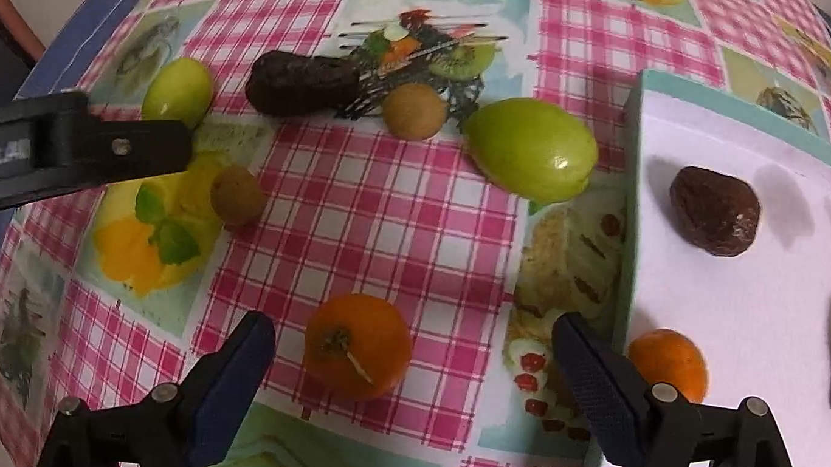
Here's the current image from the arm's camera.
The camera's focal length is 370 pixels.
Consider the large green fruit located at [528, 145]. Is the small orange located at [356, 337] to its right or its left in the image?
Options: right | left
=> left
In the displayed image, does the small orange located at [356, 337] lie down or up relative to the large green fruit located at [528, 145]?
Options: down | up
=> down
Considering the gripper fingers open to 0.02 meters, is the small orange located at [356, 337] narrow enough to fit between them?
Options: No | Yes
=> No
